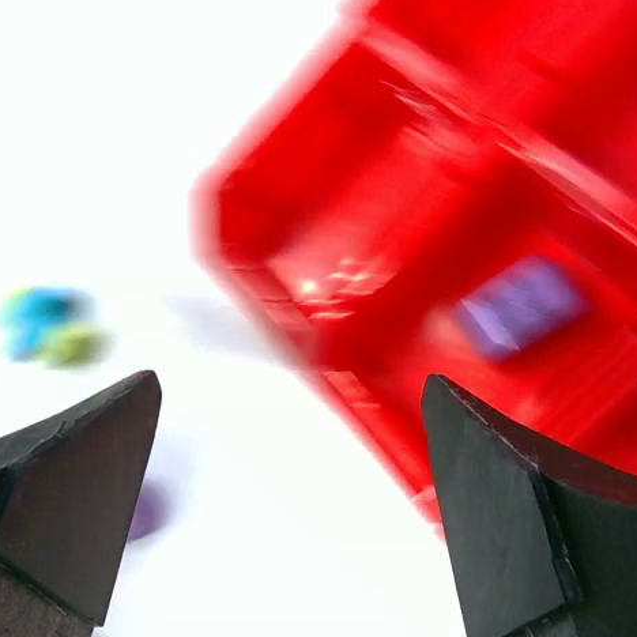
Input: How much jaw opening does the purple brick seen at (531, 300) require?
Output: 4.0cm.
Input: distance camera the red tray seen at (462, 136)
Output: 30.0cm.
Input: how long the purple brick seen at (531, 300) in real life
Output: 6.1cm.
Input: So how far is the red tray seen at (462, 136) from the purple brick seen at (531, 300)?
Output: 9.9cm.
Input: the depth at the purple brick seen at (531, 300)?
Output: 28.7cm.
